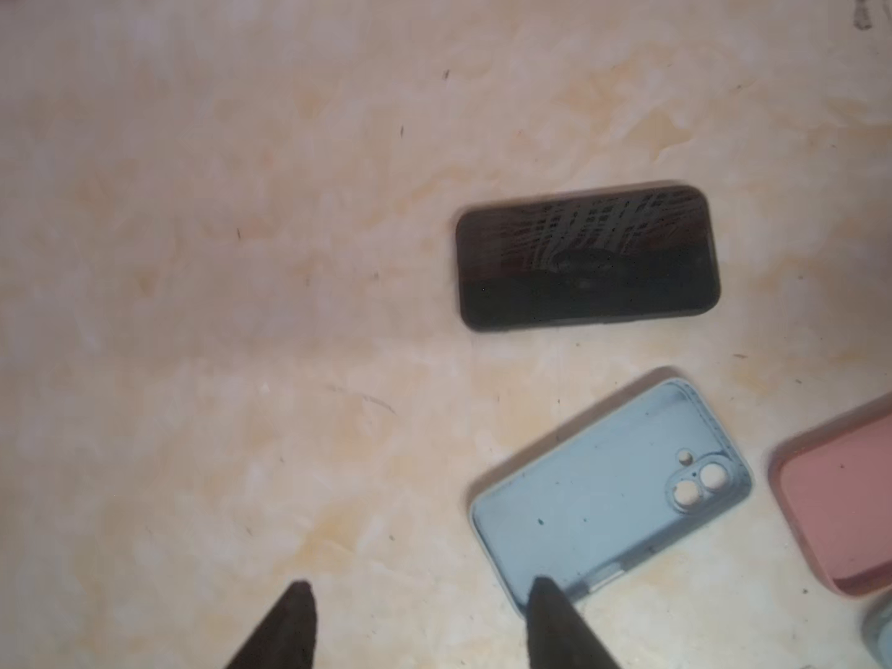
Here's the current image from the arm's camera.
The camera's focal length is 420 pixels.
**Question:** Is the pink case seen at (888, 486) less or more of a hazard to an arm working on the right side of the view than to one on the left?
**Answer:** more

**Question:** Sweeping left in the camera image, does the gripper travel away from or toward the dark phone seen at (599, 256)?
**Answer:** away from

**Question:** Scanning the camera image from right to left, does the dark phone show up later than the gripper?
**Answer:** no

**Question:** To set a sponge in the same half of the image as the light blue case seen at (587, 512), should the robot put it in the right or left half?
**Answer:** right

